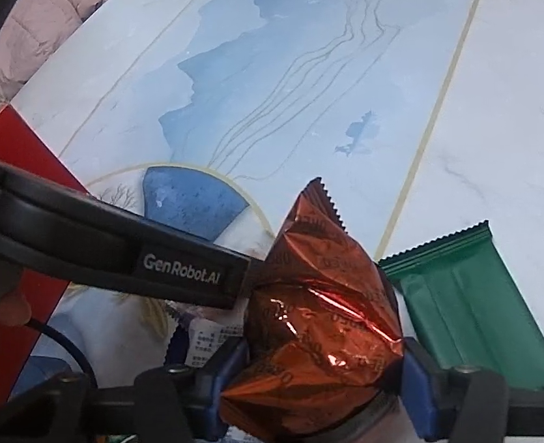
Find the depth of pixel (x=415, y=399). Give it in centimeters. 10.6 centimeters
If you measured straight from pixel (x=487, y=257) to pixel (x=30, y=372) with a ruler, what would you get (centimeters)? 26.1 centimeters
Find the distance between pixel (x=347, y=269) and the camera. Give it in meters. 0.139 meters
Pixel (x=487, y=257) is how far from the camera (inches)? 7.6 inches
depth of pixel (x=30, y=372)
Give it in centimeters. 26.0 centimeters
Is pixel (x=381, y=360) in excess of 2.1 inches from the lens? Yes
